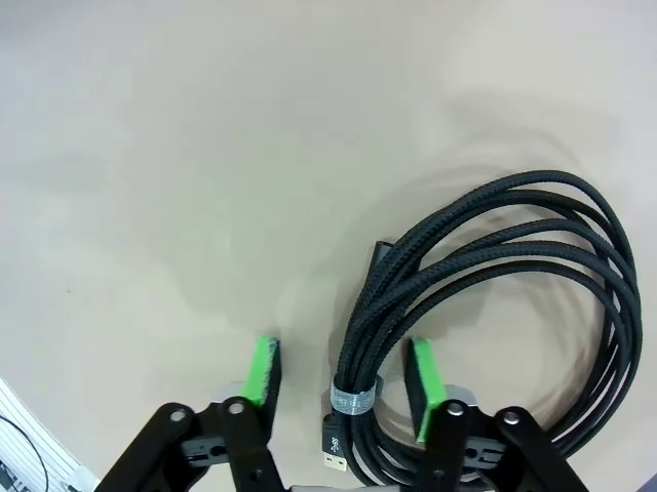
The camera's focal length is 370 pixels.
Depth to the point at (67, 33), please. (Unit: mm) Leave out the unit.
123
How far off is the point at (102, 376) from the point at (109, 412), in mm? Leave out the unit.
26
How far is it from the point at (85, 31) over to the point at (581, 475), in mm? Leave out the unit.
377
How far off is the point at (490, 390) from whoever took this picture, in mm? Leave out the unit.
156
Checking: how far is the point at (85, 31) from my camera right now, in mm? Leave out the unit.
123
